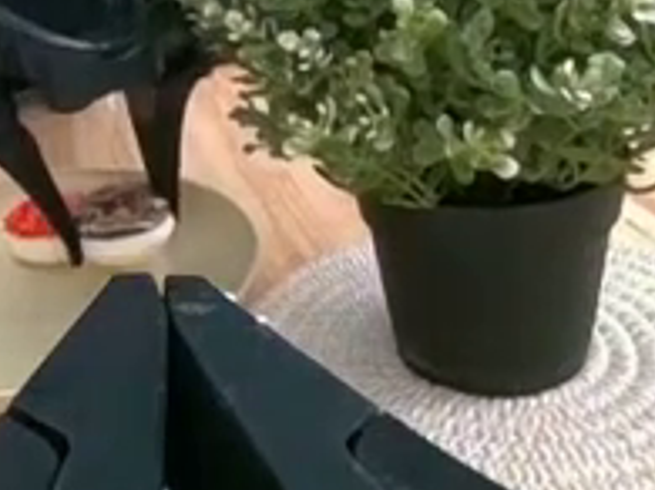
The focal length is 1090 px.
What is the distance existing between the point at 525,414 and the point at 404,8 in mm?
162

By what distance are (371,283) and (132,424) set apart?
402 mm

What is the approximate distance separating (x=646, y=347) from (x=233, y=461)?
1.216 feet

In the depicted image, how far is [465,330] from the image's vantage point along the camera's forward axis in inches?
15.26

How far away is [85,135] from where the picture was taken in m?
0.621

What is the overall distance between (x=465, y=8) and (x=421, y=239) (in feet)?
0.271

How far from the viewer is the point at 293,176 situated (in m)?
0.595

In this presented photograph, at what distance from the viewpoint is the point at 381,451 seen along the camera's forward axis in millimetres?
73

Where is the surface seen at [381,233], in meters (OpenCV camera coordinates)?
(0.016, -0.004, 0.375)

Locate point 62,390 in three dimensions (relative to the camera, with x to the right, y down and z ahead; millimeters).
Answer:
(-19, 10, 77)

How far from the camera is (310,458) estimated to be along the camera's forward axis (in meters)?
0.071

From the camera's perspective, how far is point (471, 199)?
0.360m

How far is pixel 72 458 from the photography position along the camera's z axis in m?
0.067

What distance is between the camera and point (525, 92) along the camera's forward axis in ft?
0.983

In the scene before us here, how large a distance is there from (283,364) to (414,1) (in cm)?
22.5

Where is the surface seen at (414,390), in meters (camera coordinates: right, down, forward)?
(0.028, 0.050, 0.408)

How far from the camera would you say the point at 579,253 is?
373 mm
